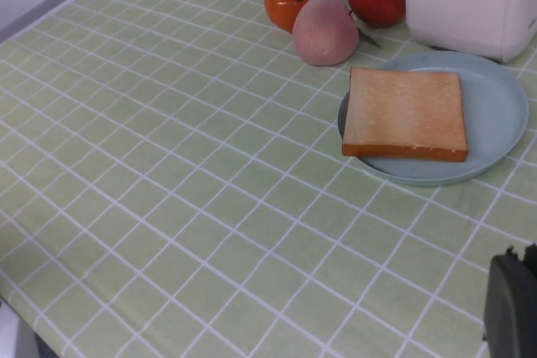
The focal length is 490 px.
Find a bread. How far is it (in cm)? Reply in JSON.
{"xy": [406, 121], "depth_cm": 47.1}
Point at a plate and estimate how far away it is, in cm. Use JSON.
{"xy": [494, 98], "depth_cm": 50.5}
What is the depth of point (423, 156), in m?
0.46
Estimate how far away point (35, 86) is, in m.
0.73
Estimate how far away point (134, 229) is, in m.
0.50
